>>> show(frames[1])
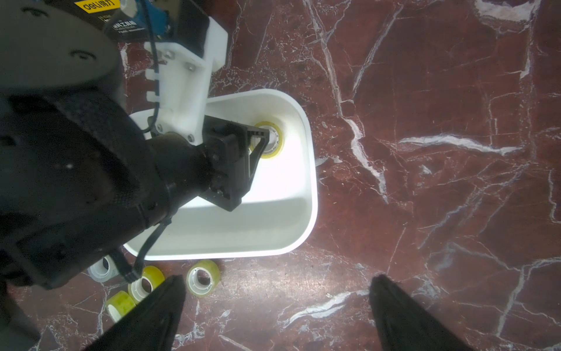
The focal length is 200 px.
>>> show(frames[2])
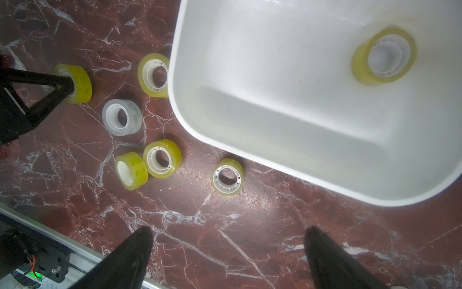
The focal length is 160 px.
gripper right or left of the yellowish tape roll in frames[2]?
Left
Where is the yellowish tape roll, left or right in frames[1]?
Left
